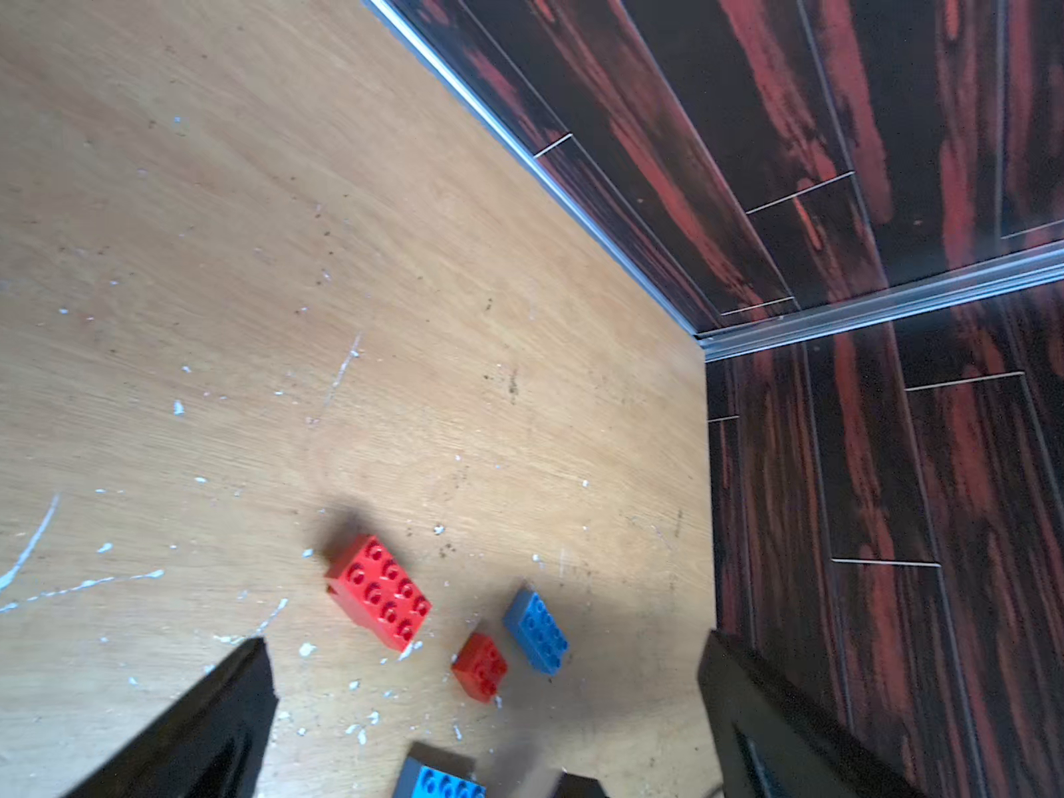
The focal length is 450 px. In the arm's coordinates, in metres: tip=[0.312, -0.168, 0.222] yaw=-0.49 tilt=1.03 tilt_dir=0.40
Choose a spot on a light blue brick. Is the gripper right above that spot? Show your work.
Light blue brick: pixel (530, 624)
Spot straight below the gripper: (191, 583)
Offset right in the picture ≈ 0.252 m
Offset up in the picture ≈ -0.047 m
Picture right, in the arm's axes = (cos(yaw), sin(yaw)) = (cos(-0.49), sin(-0.49)) = (0.882, -0.471)
Picture up, in the arm's axes = (-sin(yaw), cos(yaw)) = (0.471, 0.882)
Move = offset right × picture right + offset up × picture up = 0.252 × (0.882, -0.471) + (-0.047) × (0.471, 0.882) = (0.200, -0.160) m
Goal = tip + move = (0.312, -0.168) + (0.200, -0.160) = (0.512, -0.328) m
Length of the move = √(0.200² + (-0.160)²) = 0.256 m
Lined up (within 0.02 m)? 0.256 ≥ 0.02, so no
